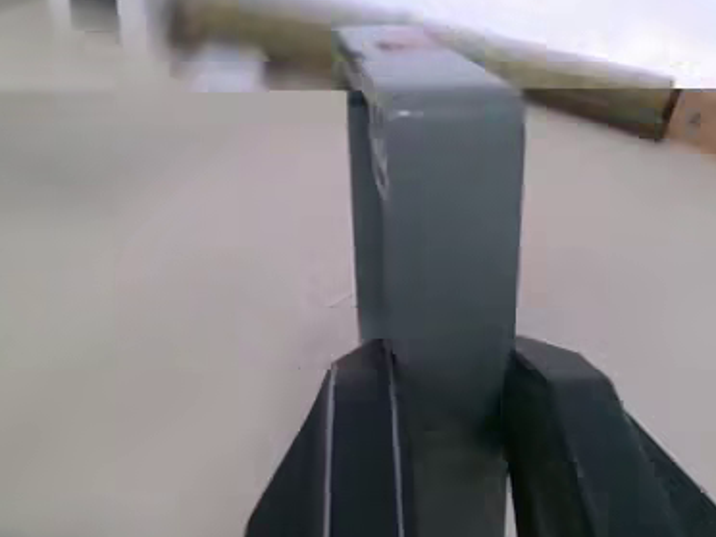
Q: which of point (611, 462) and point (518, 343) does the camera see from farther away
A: Point (518, 343)
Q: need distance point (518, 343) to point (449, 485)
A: Around 1.9 cm
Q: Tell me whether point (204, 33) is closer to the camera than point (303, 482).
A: No
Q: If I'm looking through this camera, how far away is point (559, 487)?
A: Around 6.8 cm
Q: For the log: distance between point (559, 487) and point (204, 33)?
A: Around 60.3 cm
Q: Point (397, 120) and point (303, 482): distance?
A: Around 3.7 cm
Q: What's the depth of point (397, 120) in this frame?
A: Around 7.8 cm
